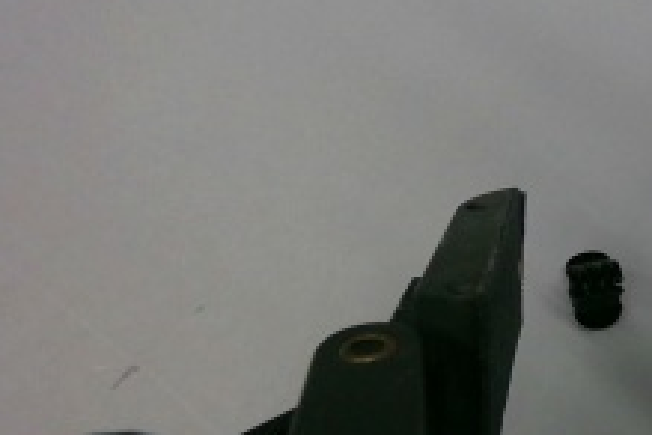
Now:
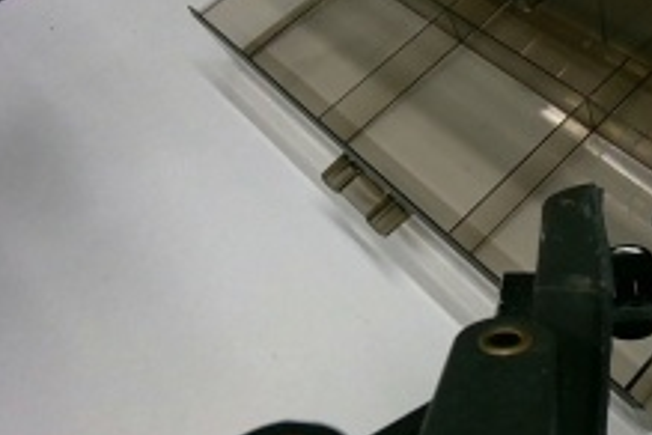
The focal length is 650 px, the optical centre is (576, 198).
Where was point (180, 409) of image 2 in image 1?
out of view
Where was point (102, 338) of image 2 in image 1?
out of view
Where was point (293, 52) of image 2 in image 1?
out of view
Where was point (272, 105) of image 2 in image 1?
out of view
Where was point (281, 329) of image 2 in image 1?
out of view
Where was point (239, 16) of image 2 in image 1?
out of view
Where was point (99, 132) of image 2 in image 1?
out of view
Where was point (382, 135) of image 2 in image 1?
out of view
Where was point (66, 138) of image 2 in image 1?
out of view
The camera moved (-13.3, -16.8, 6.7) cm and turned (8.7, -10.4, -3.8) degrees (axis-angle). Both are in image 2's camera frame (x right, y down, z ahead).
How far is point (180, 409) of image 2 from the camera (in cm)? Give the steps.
In image 1: out of view, so can't triangulate
Depth ≈ 19.5 cm
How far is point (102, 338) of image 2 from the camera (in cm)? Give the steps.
In image 1: out of view, so can't triangulate
Depth ≈ 21.1 cm
